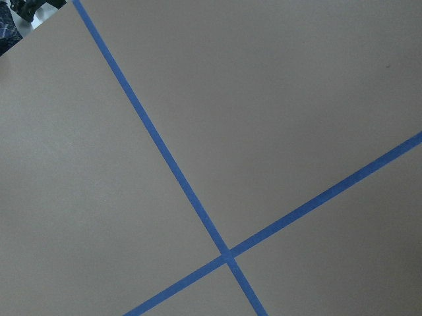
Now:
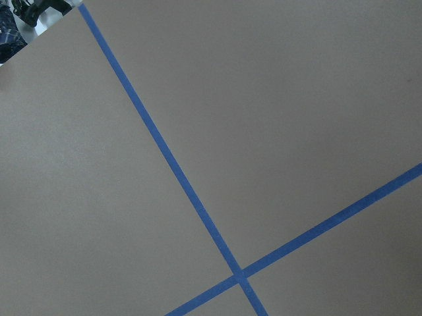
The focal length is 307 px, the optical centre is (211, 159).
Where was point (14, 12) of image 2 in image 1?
[11, 8]
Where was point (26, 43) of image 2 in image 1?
[22, 38]
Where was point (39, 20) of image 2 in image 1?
[36, 16]
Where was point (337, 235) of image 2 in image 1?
[320, 215]
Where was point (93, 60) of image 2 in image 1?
[87, 51]
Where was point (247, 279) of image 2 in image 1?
[234, 258]
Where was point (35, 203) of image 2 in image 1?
[32, 189]
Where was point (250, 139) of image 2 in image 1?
[237, 125]
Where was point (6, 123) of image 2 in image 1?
[3, 113]
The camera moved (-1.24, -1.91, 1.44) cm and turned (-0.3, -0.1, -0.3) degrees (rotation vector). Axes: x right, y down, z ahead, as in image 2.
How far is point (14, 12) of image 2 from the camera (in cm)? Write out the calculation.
In image 1: (11, 8)
Lens distortion: small
With the camera's turn undone = (11, 8) rotated by (0.3, 0.1, 0.3) degrees = (12, 5)
Disparity in y = 5 - 12 = -7 px, too small to triangulate
Estimated depth ~ 47.7 cm
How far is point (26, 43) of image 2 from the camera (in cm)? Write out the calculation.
In image 1: (22, 38)
Lens distortion: small
With the camera's turn undone = (22, 38) rotated by (0.3, 0.1, 0.3) degrees = (23, 35)
Disparity in y = 35 - 43 = -8 px, too small to triangulate
Estimated depth ~ 52.7 cm
